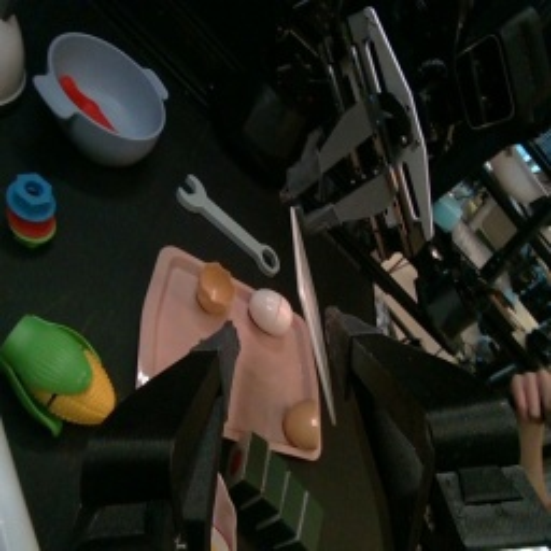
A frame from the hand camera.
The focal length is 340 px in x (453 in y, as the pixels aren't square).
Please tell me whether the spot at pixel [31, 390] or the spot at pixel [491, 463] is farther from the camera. spot at pixel [31, 390]
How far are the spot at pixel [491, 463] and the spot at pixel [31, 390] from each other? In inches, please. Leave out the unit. 11.2
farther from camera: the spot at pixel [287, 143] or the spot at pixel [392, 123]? spot at pixel [287, 143]
